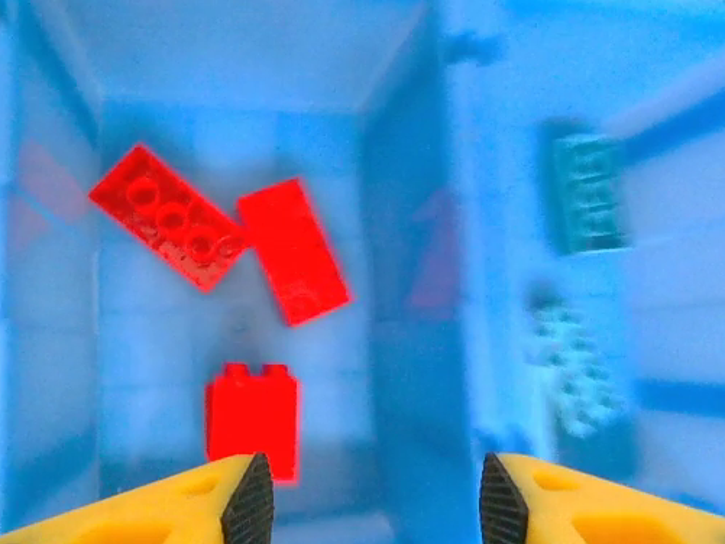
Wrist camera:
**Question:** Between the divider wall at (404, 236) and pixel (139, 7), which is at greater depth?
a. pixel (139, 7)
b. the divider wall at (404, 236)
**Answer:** b.

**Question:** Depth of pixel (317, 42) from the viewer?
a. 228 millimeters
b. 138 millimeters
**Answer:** a.

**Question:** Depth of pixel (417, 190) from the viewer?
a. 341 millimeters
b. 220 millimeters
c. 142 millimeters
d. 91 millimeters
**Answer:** b.

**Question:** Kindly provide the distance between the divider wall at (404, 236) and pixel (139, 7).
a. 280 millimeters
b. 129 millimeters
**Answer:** b.

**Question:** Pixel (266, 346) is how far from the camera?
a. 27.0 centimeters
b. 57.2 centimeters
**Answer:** a.

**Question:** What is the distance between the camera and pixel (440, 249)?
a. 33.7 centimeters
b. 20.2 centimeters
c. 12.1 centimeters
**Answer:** b.

